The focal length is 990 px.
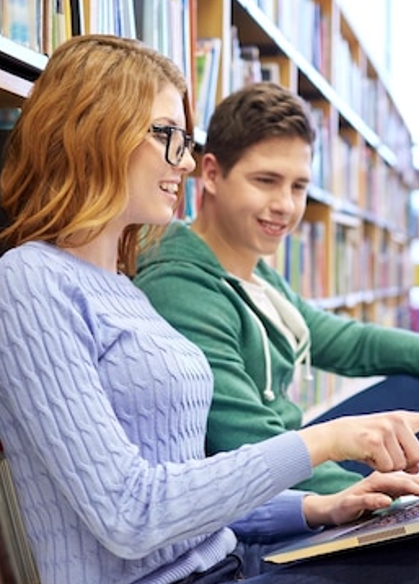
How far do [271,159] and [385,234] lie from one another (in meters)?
4.37

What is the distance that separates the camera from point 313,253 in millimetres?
3473

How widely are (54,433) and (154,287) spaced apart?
0.50 meters

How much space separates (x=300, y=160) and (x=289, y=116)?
0.26 ft

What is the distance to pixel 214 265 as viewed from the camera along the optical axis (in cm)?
154

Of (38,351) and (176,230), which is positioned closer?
(38,351)

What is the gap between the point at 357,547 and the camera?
1.09 metres

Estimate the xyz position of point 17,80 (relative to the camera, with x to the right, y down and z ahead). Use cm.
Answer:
(-25, -27, 131)

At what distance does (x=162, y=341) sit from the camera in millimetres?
1208

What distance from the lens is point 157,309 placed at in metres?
1.46

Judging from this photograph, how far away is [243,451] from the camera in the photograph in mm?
1083

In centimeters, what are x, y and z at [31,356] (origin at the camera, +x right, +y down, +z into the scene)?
(-18, 7, 102)

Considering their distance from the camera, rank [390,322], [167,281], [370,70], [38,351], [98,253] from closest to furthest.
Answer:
[38,351]
[98,253]
[167,281]
[370,70]
[390,322]

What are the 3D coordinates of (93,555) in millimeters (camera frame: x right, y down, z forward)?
(-128, 291, 1094)

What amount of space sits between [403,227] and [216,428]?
5751mm

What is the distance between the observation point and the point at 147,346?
1169mm

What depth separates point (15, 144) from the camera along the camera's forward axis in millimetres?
1218

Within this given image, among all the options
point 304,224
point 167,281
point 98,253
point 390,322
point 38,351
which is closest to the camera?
point 38,351

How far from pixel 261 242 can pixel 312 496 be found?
1.58 ft

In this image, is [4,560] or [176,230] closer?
[4,560]

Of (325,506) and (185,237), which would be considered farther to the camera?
(185,237)

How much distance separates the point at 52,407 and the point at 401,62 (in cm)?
722

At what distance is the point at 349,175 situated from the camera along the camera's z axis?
428cm
